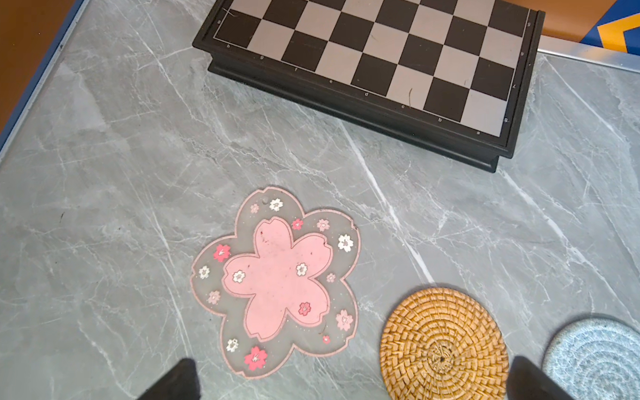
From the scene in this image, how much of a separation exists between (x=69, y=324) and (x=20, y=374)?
49 millimetres

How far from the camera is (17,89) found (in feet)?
1.365

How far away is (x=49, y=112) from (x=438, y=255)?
1.377 ft

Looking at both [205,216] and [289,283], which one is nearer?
[289,283]

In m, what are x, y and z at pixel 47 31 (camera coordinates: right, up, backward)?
(-0.333, 0.196, -0.431)

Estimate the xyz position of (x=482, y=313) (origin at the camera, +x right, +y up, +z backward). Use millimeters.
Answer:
(143, -92, -264)

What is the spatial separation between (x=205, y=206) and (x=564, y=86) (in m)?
0.389

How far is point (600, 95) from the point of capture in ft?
1.003

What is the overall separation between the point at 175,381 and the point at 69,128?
36.3 cm

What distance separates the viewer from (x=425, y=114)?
0.281 m

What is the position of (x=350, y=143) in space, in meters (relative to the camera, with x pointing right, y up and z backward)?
(0.033, 0.054, -0.321)

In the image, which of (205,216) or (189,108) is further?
(189,108)

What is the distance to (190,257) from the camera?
1.017ft

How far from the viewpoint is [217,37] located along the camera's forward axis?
0.323 meters

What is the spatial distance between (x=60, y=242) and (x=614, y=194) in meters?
0.530

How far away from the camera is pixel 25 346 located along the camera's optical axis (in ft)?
1.004

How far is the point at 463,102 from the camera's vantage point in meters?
0.280

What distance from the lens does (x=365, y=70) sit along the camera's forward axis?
29.8cm

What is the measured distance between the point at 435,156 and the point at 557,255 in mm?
142

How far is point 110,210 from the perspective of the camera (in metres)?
0.330

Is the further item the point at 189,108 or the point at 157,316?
the point at 189,108
